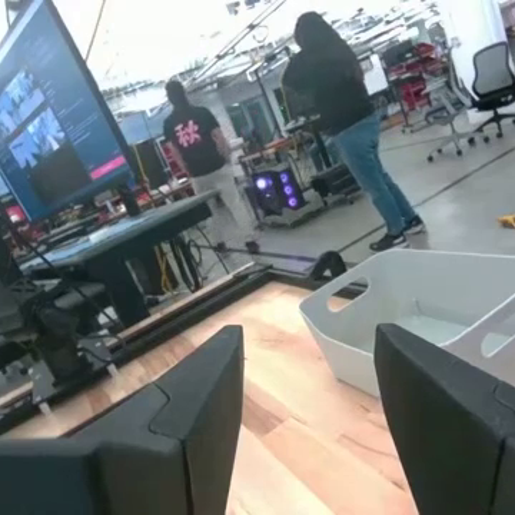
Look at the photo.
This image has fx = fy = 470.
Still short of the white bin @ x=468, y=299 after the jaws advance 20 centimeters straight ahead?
yes
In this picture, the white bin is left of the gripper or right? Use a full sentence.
To center on the white bin, the arm must translate right.
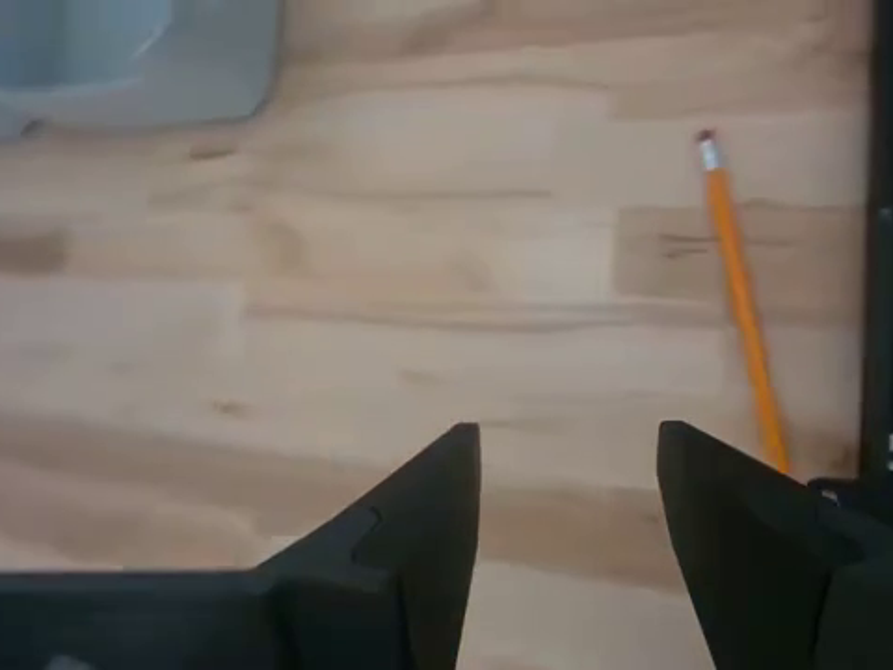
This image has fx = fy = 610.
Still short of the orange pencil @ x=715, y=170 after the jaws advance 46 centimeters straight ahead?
no
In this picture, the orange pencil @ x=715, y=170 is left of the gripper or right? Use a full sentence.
To center on the orange pencil @ x=715, y=170, the arm must translate right.
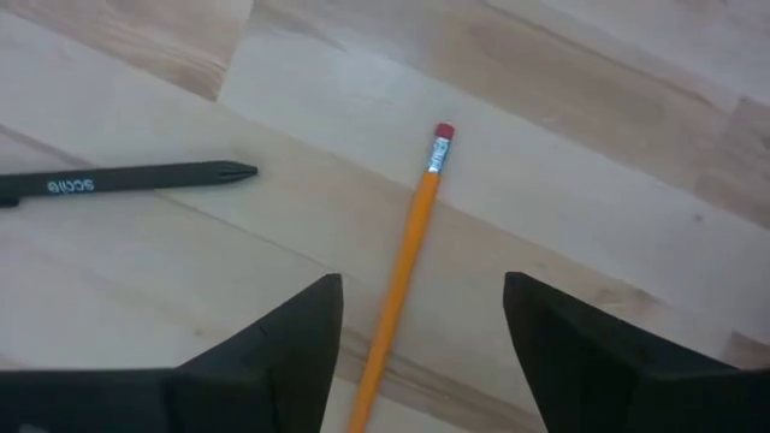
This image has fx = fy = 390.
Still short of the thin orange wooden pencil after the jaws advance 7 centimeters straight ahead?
no
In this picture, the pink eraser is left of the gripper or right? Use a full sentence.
To center on the pink eraser, the arm must translate right.
